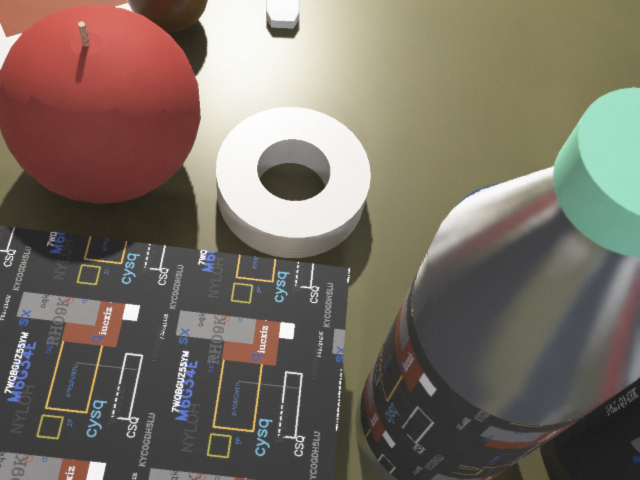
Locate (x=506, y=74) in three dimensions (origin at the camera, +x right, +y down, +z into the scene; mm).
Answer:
(95, -85, 399)

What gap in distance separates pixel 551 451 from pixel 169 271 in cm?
16.1

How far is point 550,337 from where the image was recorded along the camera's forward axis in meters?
0.168

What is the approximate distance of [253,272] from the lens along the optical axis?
298 millimetres

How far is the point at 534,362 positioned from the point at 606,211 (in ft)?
0.152

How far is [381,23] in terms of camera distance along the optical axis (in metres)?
0.408

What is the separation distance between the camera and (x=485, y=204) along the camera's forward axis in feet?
0.602

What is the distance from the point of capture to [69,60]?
285 millimetres

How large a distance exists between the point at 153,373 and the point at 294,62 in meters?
0.183

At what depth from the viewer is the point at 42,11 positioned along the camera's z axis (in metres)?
0.390

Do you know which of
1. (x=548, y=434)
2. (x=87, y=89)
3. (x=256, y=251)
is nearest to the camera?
(x=548, y=434)

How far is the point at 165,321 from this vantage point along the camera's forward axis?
285 mm

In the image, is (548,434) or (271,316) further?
(271,316)

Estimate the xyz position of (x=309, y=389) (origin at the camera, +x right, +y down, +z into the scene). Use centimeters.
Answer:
(-0.4, 5.3, 27.9)

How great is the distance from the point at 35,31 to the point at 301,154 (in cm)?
12.2

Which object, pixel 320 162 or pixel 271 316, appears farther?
pixel 320 162

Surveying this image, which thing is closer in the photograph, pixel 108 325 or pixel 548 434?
pixel 548 434

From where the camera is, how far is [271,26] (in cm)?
39.7

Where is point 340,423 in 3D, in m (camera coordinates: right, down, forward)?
(0.008, 0.072, 0.307)

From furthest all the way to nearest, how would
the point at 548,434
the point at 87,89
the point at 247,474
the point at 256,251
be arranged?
the point at 256,251 → the point at 87,89 → the point at 247,474 → the point at 548,434

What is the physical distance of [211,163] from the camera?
0.357 m

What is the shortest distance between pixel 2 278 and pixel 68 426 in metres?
0.063

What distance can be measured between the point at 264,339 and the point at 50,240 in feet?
0.296
